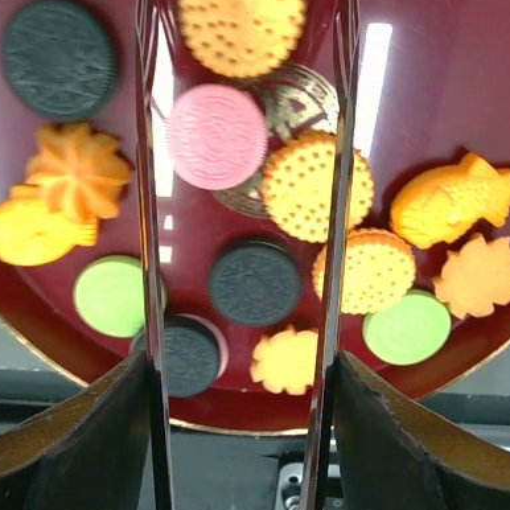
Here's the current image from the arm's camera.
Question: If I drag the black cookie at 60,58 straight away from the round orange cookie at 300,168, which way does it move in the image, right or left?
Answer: left

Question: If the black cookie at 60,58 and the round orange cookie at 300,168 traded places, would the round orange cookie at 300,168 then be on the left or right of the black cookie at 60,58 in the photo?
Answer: left

